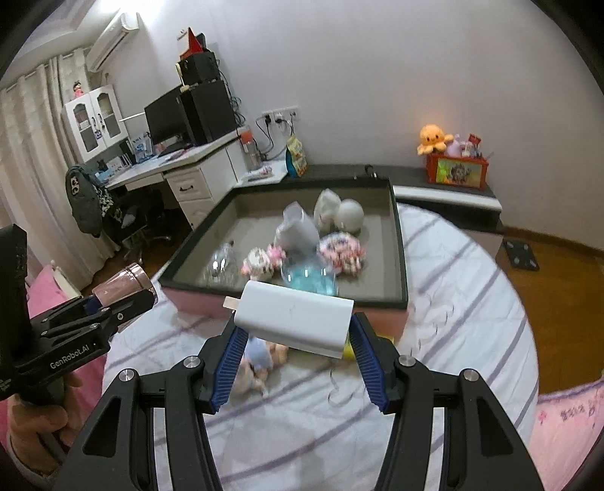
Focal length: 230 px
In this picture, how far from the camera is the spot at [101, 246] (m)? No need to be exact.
1.81
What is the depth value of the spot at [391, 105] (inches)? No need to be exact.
38
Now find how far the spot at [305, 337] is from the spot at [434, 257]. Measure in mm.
241
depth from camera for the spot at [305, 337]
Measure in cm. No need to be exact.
9
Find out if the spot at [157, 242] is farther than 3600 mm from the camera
No.
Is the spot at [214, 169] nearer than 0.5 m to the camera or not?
No.
